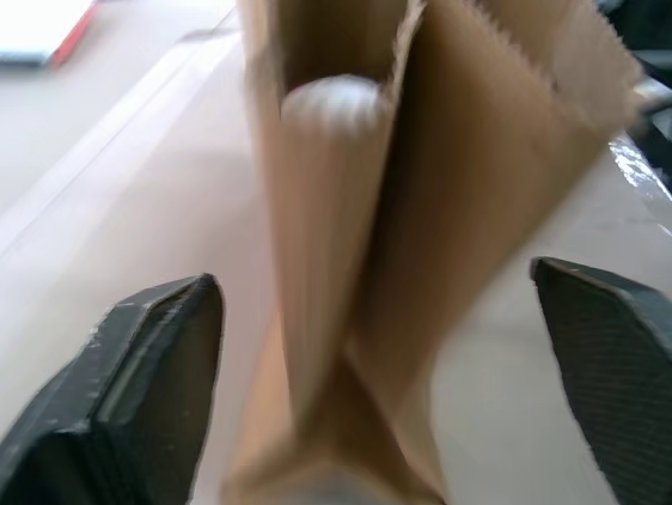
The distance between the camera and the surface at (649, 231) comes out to 27.5 centimeters.
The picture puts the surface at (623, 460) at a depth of 7.2 centimeters.
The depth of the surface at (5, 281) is 23.0 centimeters.
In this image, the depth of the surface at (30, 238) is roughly 25.2 centimeters.
